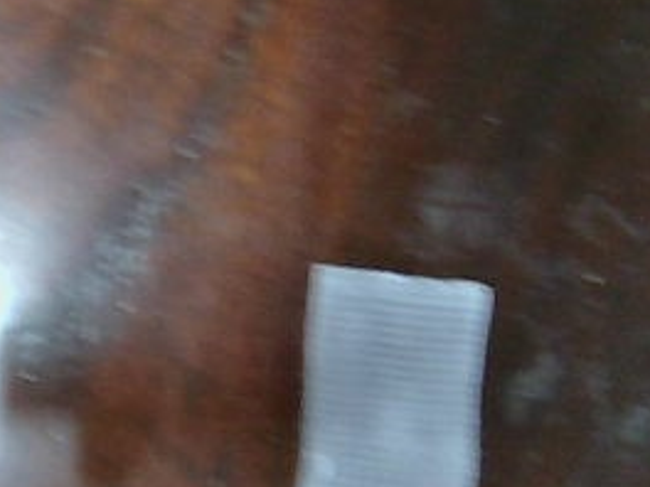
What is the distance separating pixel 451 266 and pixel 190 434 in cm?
5.8

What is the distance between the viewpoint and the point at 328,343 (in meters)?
0.217

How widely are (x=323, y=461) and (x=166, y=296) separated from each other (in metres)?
0.044

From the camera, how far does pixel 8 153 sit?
0.208m

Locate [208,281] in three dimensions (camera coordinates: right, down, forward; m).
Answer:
(-0.022, 0.007, 0.215)

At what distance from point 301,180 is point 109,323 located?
4.5 cm

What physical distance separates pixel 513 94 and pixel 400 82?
0.021 metres

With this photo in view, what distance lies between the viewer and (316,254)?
21.6cm

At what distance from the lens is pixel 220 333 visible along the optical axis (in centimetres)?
21.6

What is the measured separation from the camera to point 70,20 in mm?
207

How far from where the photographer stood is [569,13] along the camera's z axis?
218 millimetres

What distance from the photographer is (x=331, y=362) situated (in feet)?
0.714

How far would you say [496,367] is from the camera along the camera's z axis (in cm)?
22.3

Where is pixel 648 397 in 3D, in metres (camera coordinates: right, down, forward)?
(0.061, 0.030, 0.228)

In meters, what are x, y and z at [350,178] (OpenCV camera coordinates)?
(0.004, -0.012, 0.216)

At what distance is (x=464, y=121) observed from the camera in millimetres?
218

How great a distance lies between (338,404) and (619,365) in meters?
0.054

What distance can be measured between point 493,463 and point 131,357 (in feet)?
0.238
